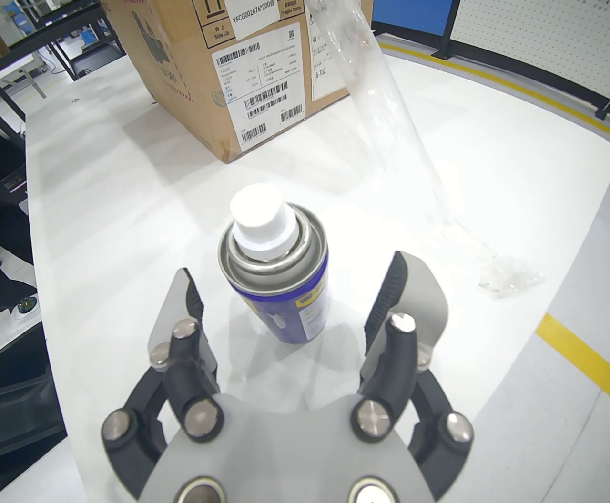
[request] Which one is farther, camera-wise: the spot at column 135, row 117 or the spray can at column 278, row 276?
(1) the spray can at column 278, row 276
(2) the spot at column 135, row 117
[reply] (2)
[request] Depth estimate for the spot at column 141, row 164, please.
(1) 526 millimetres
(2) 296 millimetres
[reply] (2)
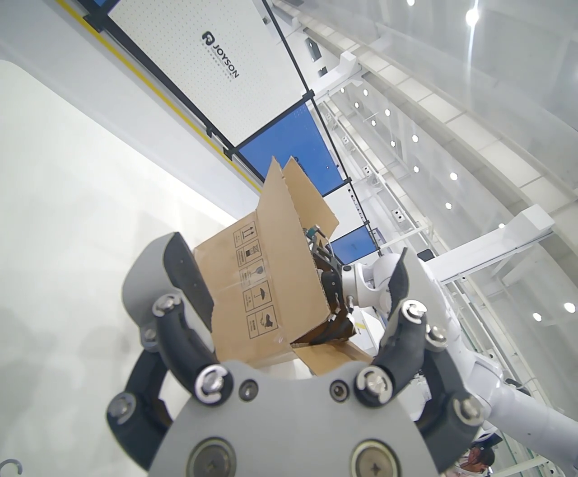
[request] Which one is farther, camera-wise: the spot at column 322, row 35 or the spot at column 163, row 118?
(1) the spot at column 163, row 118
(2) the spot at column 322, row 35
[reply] (2)
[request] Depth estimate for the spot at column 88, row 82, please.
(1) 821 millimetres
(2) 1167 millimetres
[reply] (2)
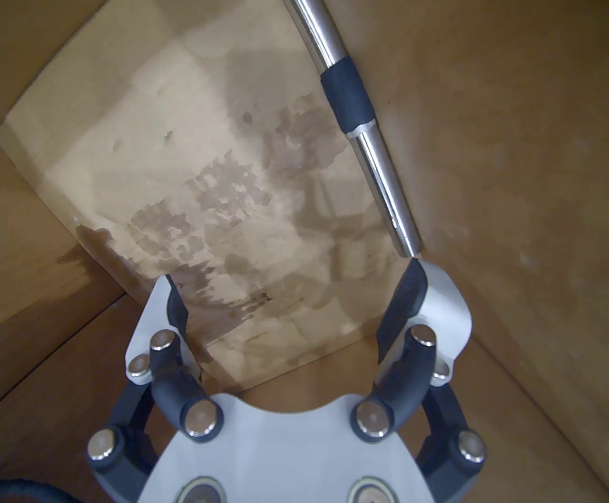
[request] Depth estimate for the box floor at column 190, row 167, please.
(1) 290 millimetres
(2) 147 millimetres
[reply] (2)
